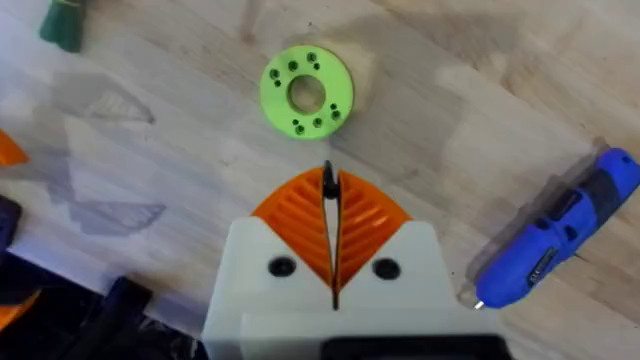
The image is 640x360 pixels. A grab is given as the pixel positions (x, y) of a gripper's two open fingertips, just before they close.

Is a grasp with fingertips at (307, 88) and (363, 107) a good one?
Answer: Yes

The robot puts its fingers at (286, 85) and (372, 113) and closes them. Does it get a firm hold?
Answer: No

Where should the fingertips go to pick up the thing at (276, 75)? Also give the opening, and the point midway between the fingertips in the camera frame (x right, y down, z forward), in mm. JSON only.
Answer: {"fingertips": [[315, 140], [345, 54]], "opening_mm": 90, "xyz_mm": [5, -75, 362]}

